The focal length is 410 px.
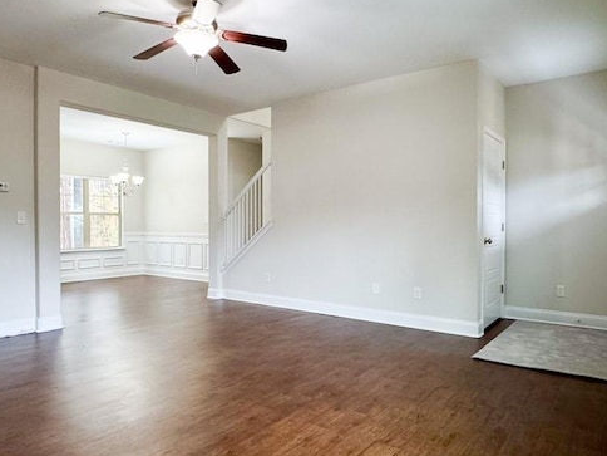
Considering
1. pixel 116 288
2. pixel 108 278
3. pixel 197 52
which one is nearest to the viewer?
pixel 197 52

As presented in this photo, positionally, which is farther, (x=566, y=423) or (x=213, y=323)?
(x=213, y=323)

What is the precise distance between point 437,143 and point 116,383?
12.2 feet

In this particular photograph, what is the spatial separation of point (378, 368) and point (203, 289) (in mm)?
4693

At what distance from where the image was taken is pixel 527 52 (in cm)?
391

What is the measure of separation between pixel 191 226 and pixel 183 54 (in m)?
5.31

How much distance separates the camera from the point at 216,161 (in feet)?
21.0

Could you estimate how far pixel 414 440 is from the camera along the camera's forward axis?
2.24m

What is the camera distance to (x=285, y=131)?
224 inches

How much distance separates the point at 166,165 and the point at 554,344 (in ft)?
26.6

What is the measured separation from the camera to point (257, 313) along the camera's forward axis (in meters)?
5.37

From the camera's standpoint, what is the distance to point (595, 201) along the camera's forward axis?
4493 millimetres

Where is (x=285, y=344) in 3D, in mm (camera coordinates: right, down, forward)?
(-173, 1113, 3991)

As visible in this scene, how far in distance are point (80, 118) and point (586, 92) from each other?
23.0ft

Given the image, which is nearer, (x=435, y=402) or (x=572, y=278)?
(x=435, y=402)

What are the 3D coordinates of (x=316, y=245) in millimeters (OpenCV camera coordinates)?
(173, 224, 5402)

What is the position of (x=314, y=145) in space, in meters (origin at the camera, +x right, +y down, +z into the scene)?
(0.14, -1.10, 5.41)

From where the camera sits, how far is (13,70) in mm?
4323

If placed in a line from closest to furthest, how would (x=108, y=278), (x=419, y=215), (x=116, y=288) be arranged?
(x=419, y=215) < (x=116, y=288) < (x=108, y=278)

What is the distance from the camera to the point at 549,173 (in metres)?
4.75

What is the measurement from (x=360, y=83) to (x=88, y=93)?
10.5 ft

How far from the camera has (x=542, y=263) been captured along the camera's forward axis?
4820 millimetres

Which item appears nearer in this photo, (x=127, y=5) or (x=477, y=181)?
(x=127, y=5)
